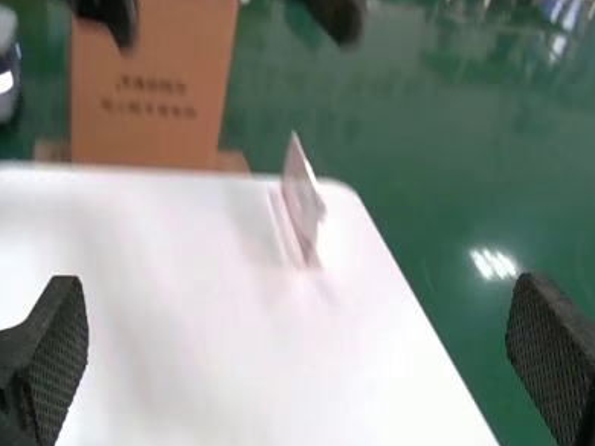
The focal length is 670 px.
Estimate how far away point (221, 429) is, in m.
0.659
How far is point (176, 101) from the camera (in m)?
1.933
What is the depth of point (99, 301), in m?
0.782
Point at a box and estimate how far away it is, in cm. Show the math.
Position in the image: (148, 93)
Edge pixels: (69, 64), (227, 73)
Size in pixels = √((227 − 69)² + (73 − 64)²) = 158 px
Real size ≈ 43.9 cm
Distance = focal length × real size / size in pixels = 670 × 43.9 / 158 = 186.2 cm
